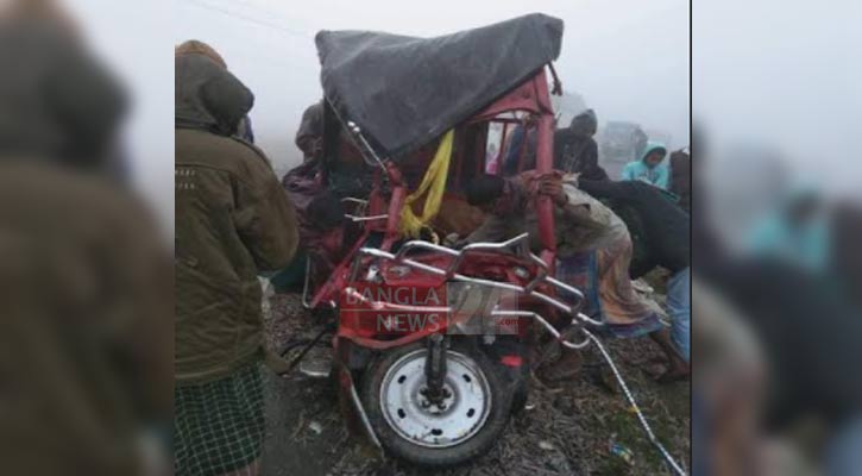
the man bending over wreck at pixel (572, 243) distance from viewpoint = 2.49 m
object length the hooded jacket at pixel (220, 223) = 0.76 m
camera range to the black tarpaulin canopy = 2.62 m
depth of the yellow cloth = 2.69 m
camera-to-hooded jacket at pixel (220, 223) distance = 1.46 m
